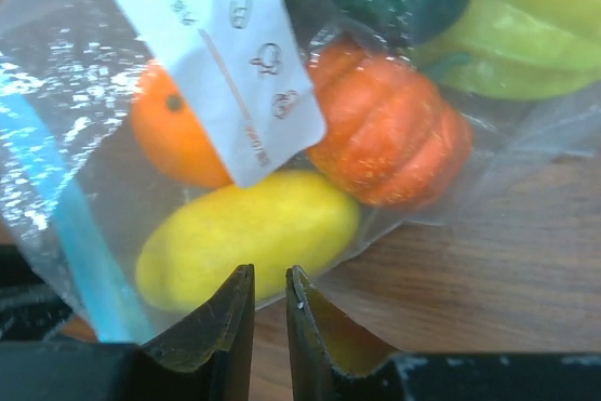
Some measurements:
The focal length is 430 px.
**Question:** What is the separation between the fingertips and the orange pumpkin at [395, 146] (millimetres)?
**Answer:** approximately 66 mm

